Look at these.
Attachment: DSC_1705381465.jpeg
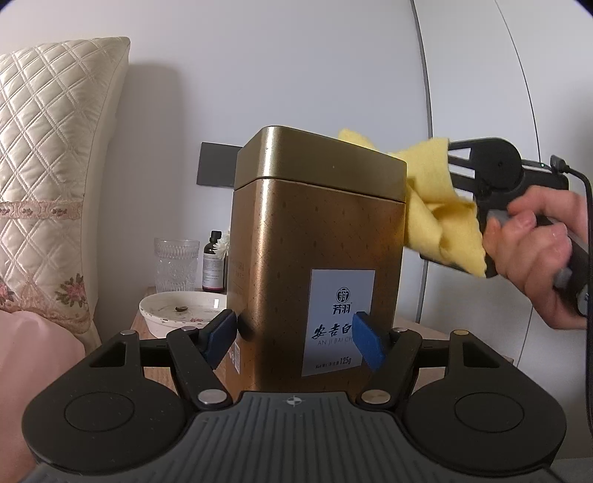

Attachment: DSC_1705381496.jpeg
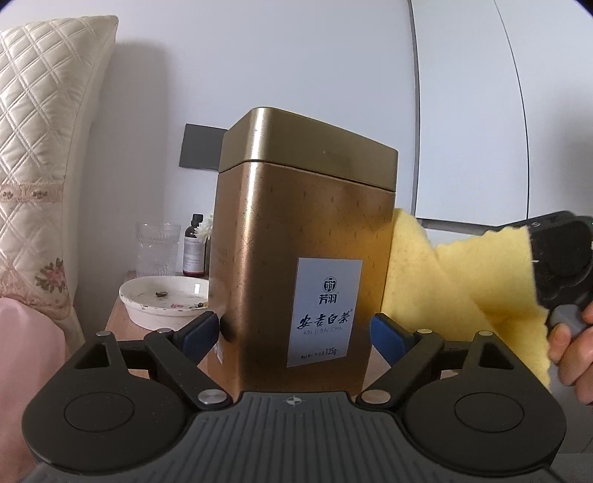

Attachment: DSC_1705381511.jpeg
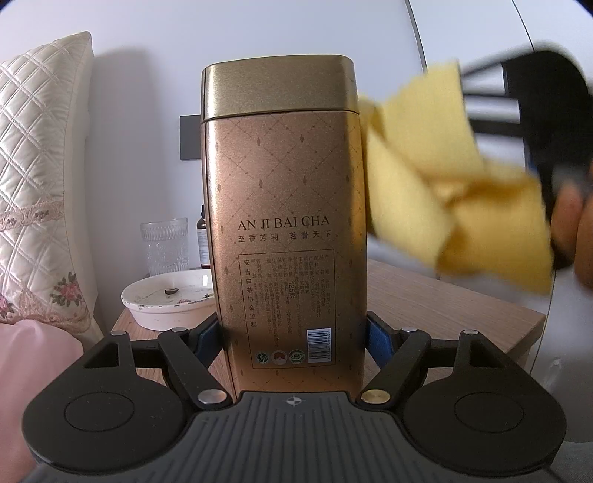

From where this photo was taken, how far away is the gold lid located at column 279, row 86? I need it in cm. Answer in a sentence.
It's 9.6 centimetres away.

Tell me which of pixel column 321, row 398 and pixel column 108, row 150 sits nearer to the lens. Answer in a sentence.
Pixel column 321, row 398 is nearer the lens.

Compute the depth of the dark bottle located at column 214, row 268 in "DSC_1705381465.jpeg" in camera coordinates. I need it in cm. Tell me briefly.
49.7 centimetres from the camera.

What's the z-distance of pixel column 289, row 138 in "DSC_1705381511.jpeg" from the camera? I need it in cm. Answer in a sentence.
The depth is 10.0 centimetres.

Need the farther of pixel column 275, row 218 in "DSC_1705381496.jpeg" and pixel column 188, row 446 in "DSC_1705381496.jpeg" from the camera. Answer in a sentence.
I think pixel column 275, row 218 in "DSC_1705381496.jpeg".

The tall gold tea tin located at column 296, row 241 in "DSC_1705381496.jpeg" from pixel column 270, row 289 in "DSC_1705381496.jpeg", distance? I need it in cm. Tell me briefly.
2.4 centimetres or so.

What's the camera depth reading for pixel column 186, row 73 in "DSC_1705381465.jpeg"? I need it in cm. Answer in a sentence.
I'd estimate 47.2 centimetres.

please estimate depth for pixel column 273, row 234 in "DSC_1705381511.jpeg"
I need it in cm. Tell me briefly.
Roughly 10.5 centimetres from the viewpoint.

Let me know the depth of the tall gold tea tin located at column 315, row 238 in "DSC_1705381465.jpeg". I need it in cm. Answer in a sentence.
The tall gold tea tin located at column 315, row 238 in "DSC_1705381465.jpeg" sits about 13.1 centimetres away.

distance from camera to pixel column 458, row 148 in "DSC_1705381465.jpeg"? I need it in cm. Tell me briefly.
Around 18.5 centimetres.

